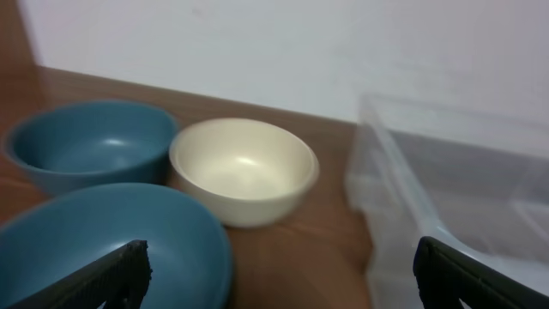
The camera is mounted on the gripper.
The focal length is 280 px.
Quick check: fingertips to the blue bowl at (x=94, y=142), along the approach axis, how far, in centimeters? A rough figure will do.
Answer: 28 centimetres
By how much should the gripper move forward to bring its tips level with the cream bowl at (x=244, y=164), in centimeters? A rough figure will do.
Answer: 29 centimetres
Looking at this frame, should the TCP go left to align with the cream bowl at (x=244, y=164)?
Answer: yes
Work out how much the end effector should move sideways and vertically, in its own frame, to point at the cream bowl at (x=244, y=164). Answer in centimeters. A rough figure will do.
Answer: left by 5 centimetres; down by 12 centimetres
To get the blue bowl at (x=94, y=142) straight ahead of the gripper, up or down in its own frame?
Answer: down
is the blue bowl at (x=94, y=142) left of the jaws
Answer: yes
